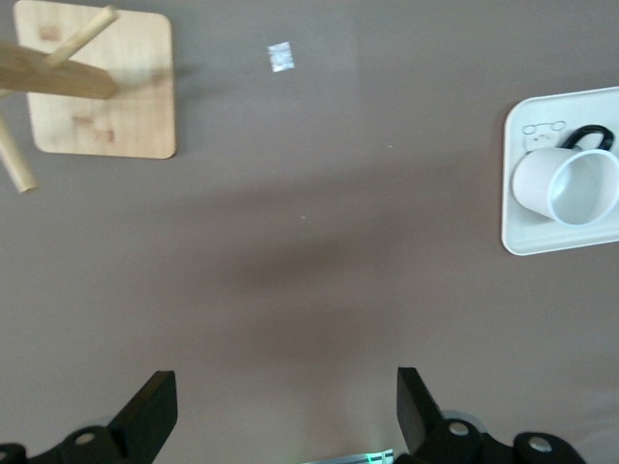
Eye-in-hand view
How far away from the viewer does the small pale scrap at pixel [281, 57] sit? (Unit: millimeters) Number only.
443

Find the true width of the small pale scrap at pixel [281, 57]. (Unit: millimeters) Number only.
29

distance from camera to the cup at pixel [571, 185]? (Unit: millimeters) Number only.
520

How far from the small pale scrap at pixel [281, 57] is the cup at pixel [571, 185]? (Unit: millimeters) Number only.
430

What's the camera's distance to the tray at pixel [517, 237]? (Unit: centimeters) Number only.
54.1

